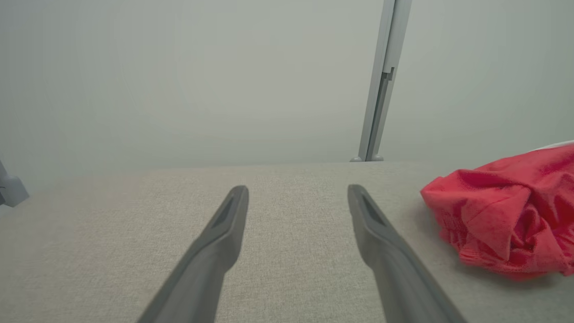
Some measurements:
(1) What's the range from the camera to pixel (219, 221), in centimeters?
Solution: 8.5
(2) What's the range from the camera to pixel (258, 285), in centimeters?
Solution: 20.9
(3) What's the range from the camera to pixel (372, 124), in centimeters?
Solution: 71.7
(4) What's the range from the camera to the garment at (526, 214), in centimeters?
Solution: 18.3
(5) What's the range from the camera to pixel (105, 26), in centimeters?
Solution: 52.9
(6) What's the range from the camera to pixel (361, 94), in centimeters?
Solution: 66.8
